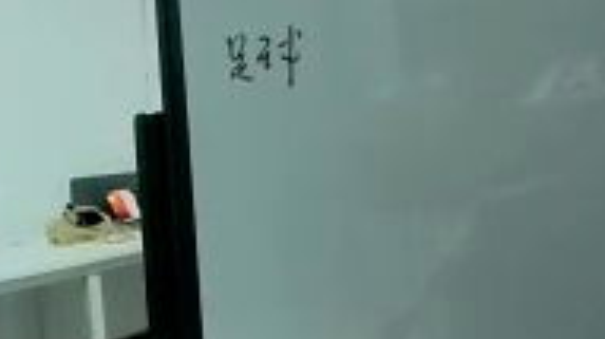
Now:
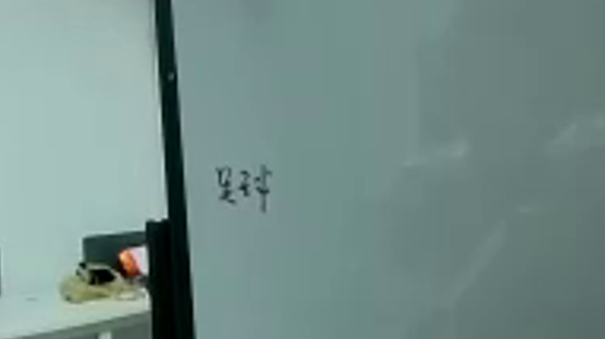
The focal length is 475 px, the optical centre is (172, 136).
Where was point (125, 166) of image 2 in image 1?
[113, 104]
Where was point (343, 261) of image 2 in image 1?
[403, 148]
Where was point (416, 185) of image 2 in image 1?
[510, 34]
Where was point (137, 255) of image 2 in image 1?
[127, 191]
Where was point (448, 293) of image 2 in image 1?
[556, 184]
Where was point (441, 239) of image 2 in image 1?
[548, 108]
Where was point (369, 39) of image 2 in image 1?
out of view
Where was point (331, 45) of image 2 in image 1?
out of view
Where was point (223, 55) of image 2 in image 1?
out of view
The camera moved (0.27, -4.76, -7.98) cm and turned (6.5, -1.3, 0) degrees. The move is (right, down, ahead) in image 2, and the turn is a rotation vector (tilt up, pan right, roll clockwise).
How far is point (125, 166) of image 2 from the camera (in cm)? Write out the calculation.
In image 1: (113, 104)
Lens distortion: small
Without the rotation = (113, 104) rotated by (-6.5, 1.3, 0) degrees = (124, 158)
Shift in y = 158 - 166 = -8 px, too small to triangulate
Estimated depth ~ 289.1 cm
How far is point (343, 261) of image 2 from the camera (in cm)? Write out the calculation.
In image 1: (403, 148)
Lens distortion: too large to triangulate
Estimated depth ~ 27.1 cm
